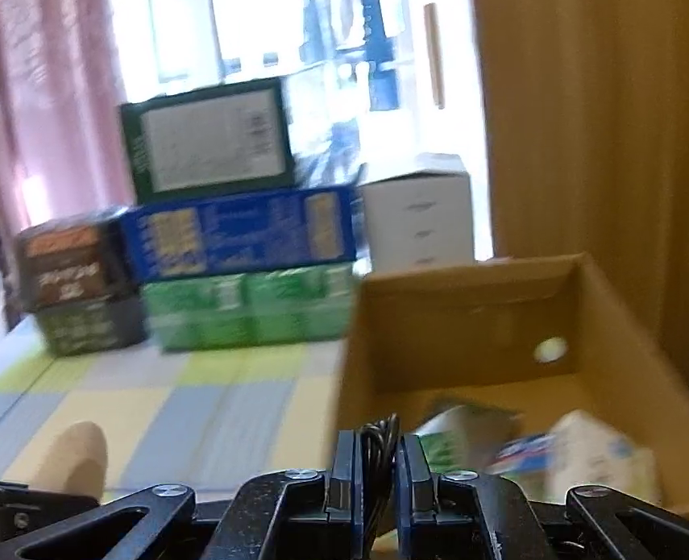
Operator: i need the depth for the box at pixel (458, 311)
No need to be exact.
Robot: About 55 centimeters.
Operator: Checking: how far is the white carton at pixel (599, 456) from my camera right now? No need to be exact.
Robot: About 34 centimeters.
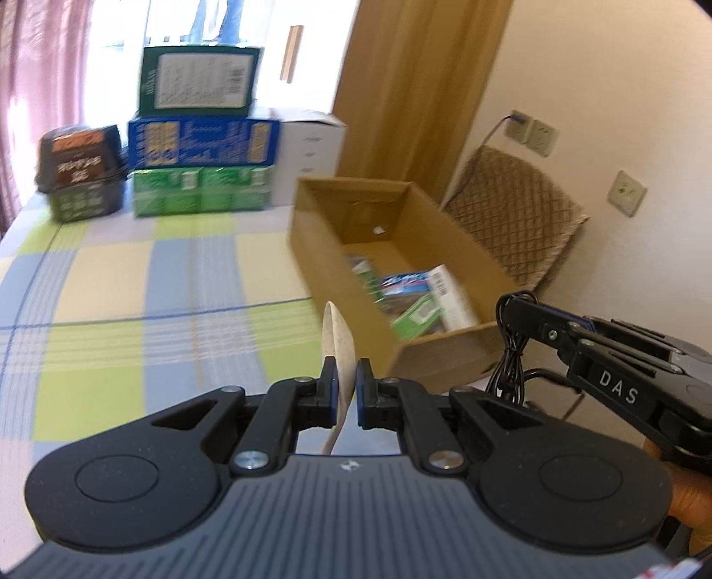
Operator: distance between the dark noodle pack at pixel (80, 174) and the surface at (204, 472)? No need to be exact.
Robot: About 61 centimeters.
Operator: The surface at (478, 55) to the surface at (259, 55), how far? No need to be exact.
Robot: About 71 centimeters.
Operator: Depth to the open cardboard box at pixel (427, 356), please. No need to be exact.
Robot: About 30 centimeters.
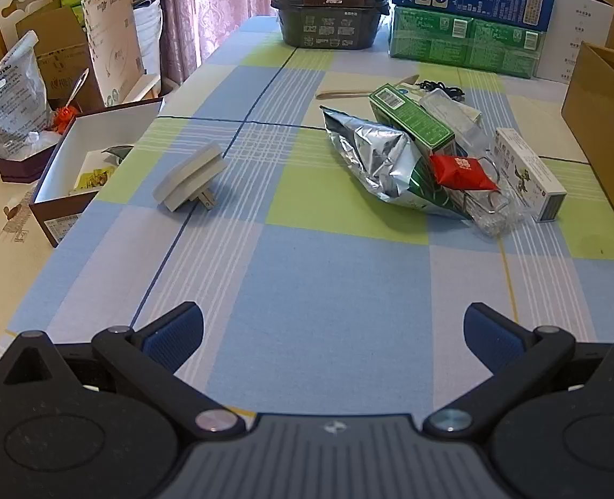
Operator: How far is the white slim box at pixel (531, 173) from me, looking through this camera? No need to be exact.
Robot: About 35 centimeters.
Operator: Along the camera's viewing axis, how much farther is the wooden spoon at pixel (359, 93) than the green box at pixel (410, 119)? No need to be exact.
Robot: About 14 centimeters.
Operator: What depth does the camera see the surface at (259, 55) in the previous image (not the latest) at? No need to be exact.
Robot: About 42 centimeters.
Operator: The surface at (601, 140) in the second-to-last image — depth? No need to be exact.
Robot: About 59 centimeters.
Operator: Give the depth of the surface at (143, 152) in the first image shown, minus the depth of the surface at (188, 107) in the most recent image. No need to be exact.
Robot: 14 centimeters.
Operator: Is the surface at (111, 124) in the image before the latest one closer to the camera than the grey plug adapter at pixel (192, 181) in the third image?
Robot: No.
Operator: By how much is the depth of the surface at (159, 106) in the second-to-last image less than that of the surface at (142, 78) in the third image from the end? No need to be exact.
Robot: 119 centimeters.
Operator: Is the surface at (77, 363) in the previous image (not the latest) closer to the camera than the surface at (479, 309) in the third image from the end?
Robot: Yes.
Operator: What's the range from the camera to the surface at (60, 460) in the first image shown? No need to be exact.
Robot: About 21 centimeters.
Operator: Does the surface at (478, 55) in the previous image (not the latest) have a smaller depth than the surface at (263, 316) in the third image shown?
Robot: No.
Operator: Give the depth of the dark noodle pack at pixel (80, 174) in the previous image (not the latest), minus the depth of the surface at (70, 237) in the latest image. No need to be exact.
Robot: 6 centimeters.
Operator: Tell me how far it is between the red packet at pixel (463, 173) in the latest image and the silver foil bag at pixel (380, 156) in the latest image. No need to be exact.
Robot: About 9 centimeters.
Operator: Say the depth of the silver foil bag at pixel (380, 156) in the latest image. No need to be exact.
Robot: About 38 centimeters.
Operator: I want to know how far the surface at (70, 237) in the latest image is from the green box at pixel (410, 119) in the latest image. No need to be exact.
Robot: About 36 centimeters.
